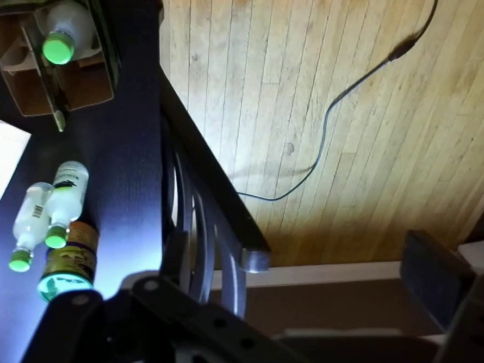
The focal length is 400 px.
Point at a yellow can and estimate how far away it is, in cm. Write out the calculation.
Pixel: (71, 260)
Endpoints: (46, 256), (95, 270)
Size in the image = √((95 − 46)² + (270 − 256)²) = 51 px
Real size ≈ 8.1 cm
Distance from the camera = focal length × real size ÷ size in the image = 400 × 8.1 ÷ 51 = 63.5 cm
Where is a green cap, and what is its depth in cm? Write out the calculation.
Pixel: (59, 45)
Endpoints: (58, 32), (58, 64)
Size in the image = 64 − 32 = 32 px
Real size ≈ 2.9 cm
Distance from the camera = focal length × real size ÷ size in the image = 400 × 2.9 ÷ 32 = 36.2 cm
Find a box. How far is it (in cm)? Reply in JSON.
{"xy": [88, 77], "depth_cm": 49.5}
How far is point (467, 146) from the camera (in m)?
1.79
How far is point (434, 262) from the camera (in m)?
0.14
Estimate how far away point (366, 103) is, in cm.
156.9
